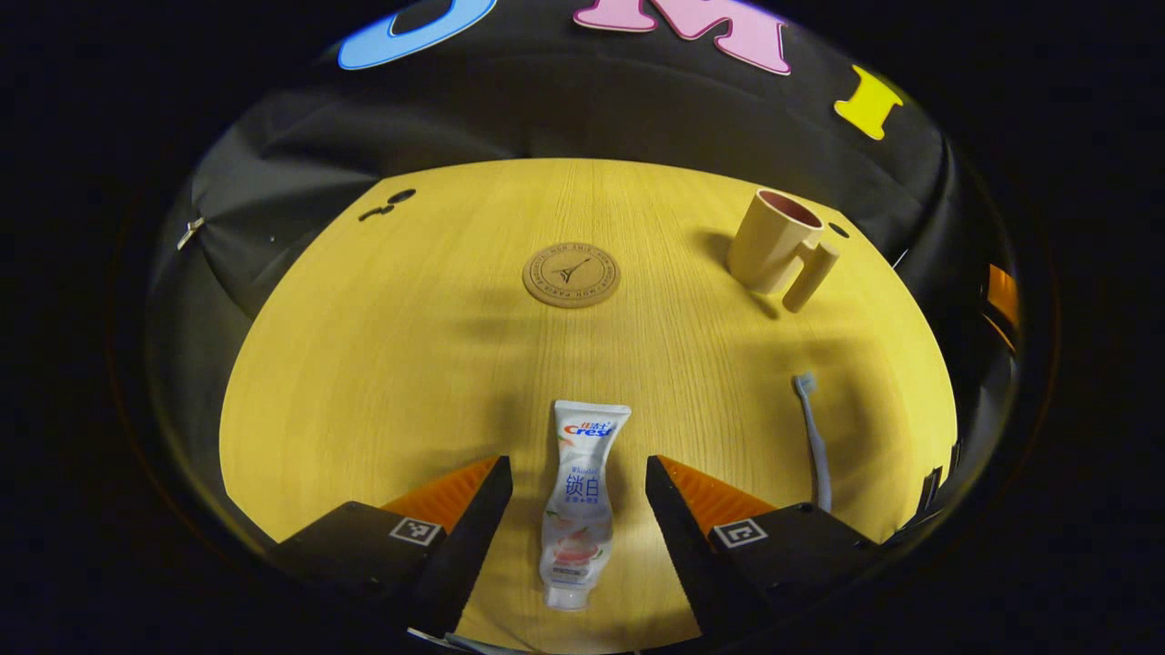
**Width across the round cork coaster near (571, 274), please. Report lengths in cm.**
~9.0 centimeters.

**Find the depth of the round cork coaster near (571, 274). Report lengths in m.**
~0.266 meters.

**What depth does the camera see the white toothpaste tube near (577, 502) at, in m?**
~0.132 meters.

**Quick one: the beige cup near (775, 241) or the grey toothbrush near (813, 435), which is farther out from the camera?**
The beige cup.

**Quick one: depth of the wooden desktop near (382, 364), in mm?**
~194 millimeters.

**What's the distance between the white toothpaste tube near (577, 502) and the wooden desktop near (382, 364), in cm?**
~18.5 centimeters.

